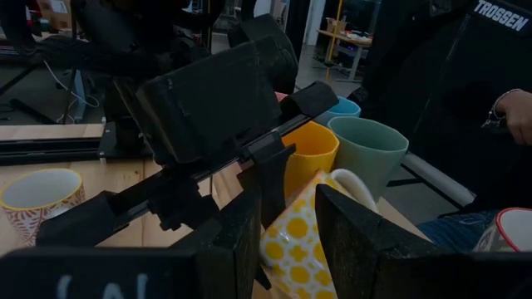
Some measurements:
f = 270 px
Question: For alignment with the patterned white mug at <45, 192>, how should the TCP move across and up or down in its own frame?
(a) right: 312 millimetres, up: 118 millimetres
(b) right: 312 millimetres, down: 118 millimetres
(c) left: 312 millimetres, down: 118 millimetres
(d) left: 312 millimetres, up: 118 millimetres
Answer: c

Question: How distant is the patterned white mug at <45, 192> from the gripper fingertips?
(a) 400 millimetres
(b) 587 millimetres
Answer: a

